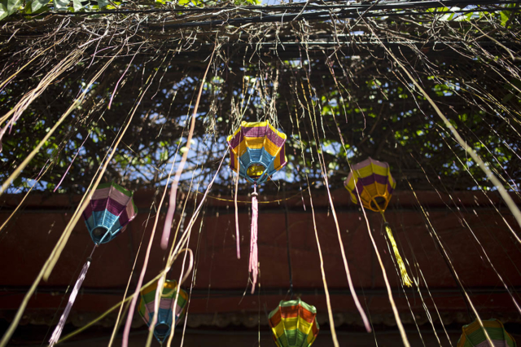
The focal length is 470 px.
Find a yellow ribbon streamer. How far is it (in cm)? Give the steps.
Location: (397, 255)
Edge pixels: (381, 211), (409, 286)
Span in pixels = sqrt((409 - 381)**2 + (286 - 211)**2) = 80 px
Physical span ~ 37.8 cm
Depth = focal length * physical span / span in pixels = 470 * 37.8 / 80 = 222.1 cm
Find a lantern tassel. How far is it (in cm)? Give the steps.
Location: (254, 239)
Edge pixels: (252, 293), (256, 184)
Span in pixels = sqrt((256 - 252)**2 + (293 - 184)**2) = 109 px
Physical span ~ 43.8 cm
Depth = focal length * physical span / span in pixels = 470 * 43.8 / 109 = 188.9 cm
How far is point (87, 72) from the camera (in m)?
3.087
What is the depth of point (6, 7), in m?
2.639
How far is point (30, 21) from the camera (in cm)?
269.2
